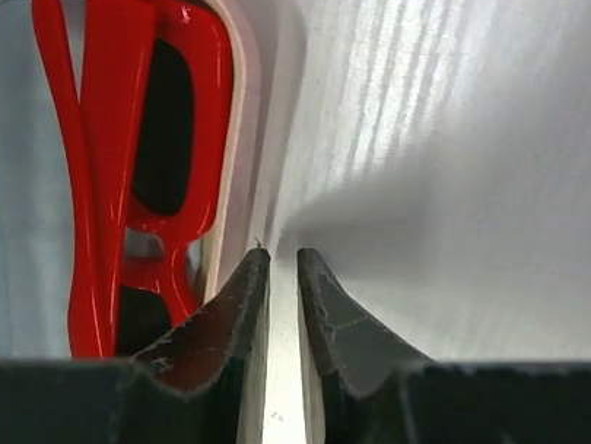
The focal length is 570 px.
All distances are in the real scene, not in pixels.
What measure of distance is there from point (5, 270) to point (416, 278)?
0.108 meters

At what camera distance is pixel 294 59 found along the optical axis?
130 mm

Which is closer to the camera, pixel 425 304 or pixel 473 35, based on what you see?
pixel 473 35

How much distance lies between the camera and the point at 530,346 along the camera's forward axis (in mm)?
130

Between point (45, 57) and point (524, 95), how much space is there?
0.101 m

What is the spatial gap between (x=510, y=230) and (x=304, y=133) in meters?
0.051

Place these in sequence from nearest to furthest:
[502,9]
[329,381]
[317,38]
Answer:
[329,381]
[502,9]
[317,38]

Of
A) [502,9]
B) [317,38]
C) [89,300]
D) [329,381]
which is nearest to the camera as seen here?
[329,381]

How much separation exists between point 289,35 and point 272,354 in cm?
9.3

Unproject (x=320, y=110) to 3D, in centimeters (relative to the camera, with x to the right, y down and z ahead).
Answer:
(0.6, -2.6, 13.2)

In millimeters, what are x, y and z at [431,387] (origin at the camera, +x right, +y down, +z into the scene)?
(8, 10, 35)

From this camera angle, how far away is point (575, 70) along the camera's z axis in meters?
0.103

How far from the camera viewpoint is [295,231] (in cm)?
15.0

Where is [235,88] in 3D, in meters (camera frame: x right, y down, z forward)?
(-0.013, -0.030, 0.125)

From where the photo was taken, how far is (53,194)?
142 mm

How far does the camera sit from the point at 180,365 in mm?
76

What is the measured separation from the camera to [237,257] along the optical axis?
15.5 centimetres

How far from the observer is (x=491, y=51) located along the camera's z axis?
109 mm

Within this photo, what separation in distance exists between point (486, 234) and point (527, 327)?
0.024 m

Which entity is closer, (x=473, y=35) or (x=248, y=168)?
(x=473, y=35)

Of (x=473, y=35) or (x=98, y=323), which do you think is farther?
(x=98, y=323)

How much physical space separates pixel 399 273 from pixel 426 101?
43 millimetres

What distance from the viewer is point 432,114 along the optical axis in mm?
119
